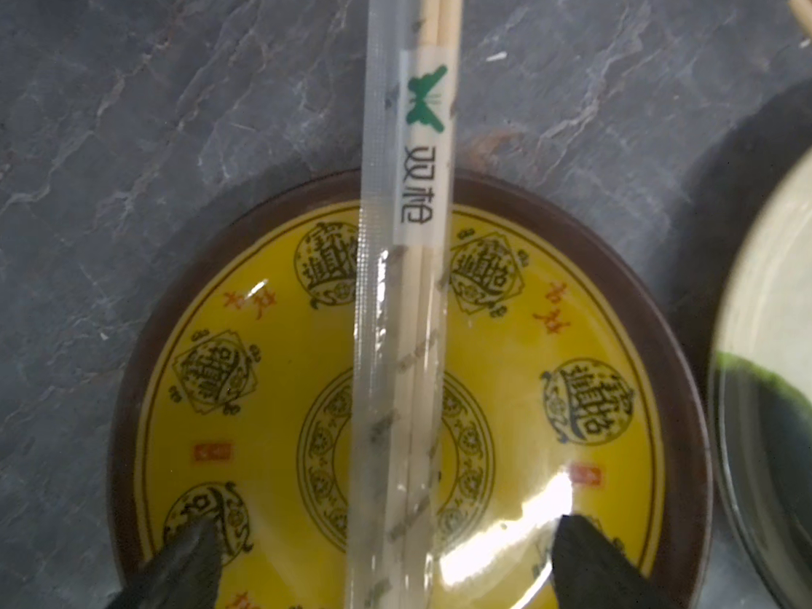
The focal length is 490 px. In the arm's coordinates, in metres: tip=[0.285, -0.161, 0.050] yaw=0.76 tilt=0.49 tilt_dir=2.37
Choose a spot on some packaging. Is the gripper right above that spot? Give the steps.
Packaging: pixel (405, 458)
Going straight down, the gripper lands at: (385, 487)
Gap right in the image ≈ 0.005 m
Gap up in the image ≈ 0.006 m
Image right, in the arm's axes = (cos(yaw), sin(yaw)) = (cos(0.76), sin(0.76)) = (0.725, 0.689)
Image up, in the arm's axes = (-sin(yaw), cos(yaw)) = (-0.689, 0.725)
Move = gap right * image right + gap up * image up = 0.005 * (0.725, 0.689) + 0.006 * (-0.689, 0.725) = (-0.001, 0.008) m
New position = tip + move = (0.285, -0.161) + (-0.001, 0.008) = (0.284, -0.153) m
Length of the move = sqrt((-0.001)^2 + 0.008^2) = 0.008 m
Lined up (within 0.02 m)? 0.008 < 0.02, so yes
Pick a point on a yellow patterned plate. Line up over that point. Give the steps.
Yellow patterned plate: pixel (570, 403)
Going straight down, the gripper lands at: (385, 487)
Gap right in the image ≈ 0.051 m
Gap up in the image ≈ 0.014 m
Image right, in the arm's axes = (cos(yaw), sin(yaw)) = (cos(0.76), sin(0.76)) = (0.725, 0.689)
Image up, in the arm's axes = (-sin(yaw), cos(yaw)) = (-0.689, 0.725)
Move = gap right * image right + gap up * image up = 0.051 * (0.725, 0.689) + 0.014 * (-0.689, 0.725) = (0.027, 0.045) m
New position = tip + move = (0.285, -0.161) + (0.027, 0.045) = (0.312, -0.116) m
Length of the move = sqrt(0.027^2 + 0.045^2) = 0.052 m
Lined up before the move (within 0.02 m)? 0.052 >= 0.02, so no
